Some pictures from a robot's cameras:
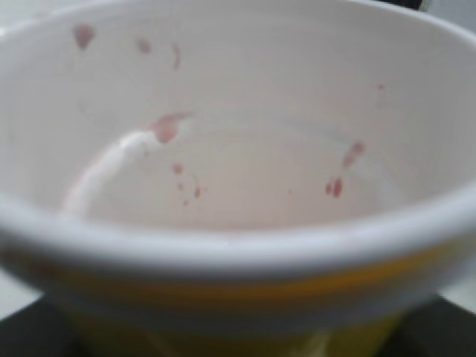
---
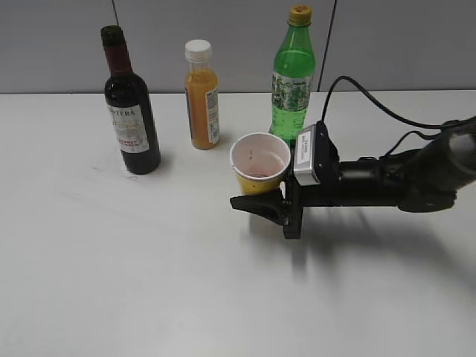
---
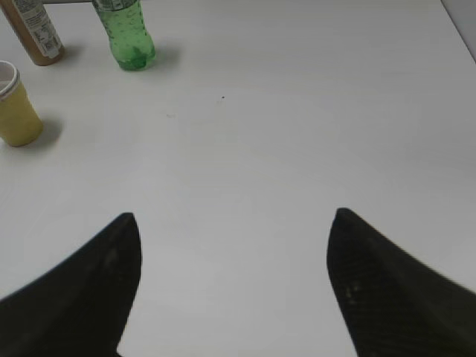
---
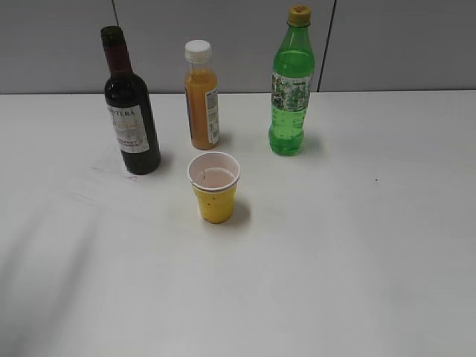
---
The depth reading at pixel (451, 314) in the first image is 6.8 centimeters.
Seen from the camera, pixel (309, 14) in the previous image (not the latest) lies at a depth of 58.1 centimeters.
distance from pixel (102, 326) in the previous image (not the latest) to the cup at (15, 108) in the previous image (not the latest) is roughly 40.1 centimeters
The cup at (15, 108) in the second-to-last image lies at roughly 41.0 centimeters from the camera.
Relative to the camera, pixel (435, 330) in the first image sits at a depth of 6.1 centimeters.
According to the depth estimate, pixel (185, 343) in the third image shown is 30.8 centimeters from the camera.
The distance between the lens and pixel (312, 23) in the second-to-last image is 56.7 centimeters.
